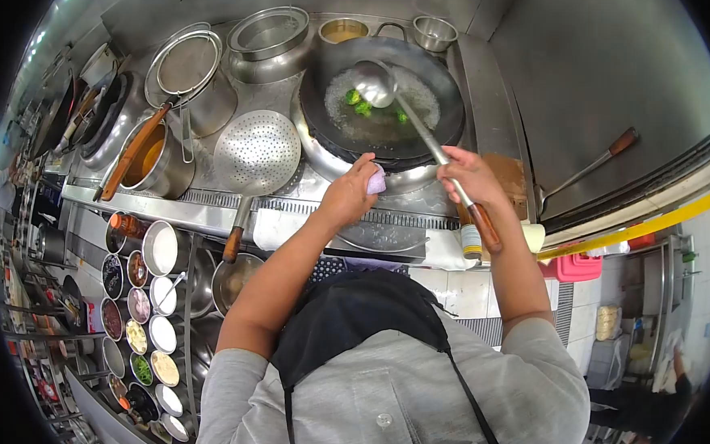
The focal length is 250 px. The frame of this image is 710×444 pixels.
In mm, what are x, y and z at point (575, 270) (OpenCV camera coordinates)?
(1059, 247, 822)

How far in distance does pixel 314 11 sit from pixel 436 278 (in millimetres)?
1531

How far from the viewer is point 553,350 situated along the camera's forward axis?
20.0 cm

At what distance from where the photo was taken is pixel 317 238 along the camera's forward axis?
15.71 inches

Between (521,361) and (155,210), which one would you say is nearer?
(521,361)

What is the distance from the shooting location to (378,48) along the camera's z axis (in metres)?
0.634

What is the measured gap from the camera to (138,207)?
61.1cm

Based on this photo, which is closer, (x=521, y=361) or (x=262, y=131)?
(x=521, y=361)

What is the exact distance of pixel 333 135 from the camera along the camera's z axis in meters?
0.610

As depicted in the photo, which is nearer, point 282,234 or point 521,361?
point 521,361

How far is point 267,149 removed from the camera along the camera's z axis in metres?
0.687

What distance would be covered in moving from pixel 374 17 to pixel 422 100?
596 mm

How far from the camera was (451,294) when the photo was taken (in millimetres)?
1366

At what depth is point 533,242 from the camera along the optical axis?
560 mm

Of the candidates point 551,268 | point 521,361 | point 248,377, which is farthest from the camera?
point 551,268

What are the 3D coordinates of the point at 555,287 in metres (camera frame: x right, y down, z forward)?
(1.495, 0.508, 1.361)

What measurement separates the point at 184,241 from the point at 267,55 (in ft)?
2.244

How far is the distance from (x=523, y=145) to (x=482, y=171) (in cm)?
50.6

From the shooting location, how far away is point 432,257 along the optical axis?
625 millimetres

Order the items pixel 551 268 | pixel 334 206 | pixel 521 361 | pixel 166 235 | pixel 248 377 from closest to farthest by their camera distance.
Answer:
pixel 521 361
pixel 248 377
pixel 334 206
pixel 166 235
pixel 551 268

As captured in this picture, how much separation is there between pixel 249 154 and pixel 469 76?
2.747 feet

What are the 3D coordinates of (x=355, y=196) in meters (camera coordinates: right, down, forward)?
(0.000, -0.045, 0.431)

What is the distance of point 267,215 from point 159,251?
14.92 inches
